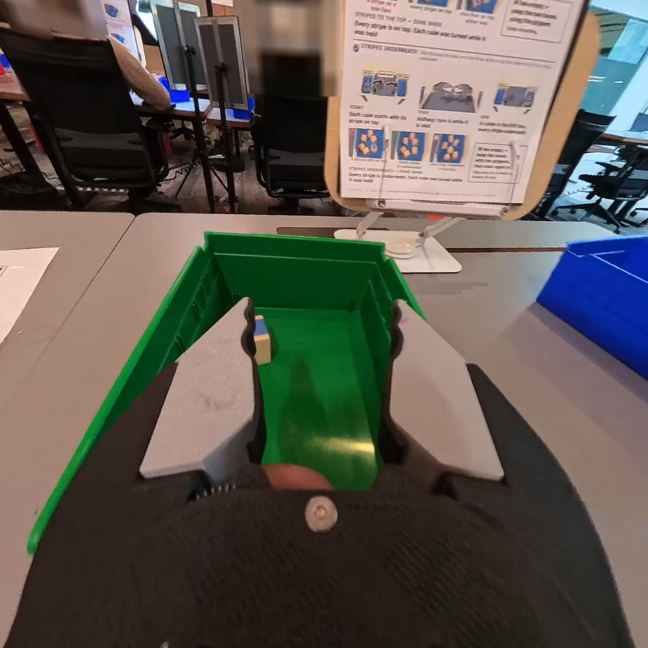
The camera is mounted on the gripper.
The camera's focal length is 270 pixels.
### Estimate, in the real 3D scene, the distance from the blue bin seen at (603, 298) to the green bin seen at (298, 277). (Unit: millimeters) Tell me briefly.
Approximately 415mm.

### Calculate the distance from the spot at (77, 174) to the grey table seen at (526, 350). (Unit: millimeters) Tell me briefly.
Somewhere around 2337mm.

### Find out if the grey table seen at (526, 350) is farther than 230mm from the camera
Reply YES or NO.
YES

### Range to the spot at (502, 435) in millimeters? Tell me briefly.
The depth is 68mm.

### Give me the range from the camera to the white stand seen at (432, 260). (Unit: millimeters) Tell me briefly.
Estimated at 523mm.

